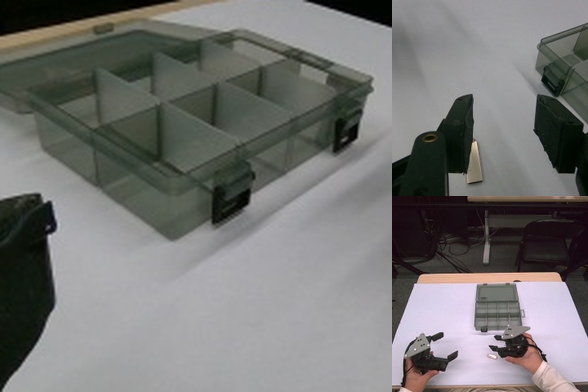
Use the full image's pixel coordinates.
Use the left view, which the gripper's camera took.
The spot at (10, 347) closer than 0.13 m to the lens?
yep
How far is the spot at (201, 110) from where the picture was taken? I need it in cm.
Estimated at 32.7 cm.
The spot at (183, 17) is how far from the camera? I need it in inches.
Around 22.6 in.
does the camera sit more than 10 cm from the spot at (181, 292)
yep
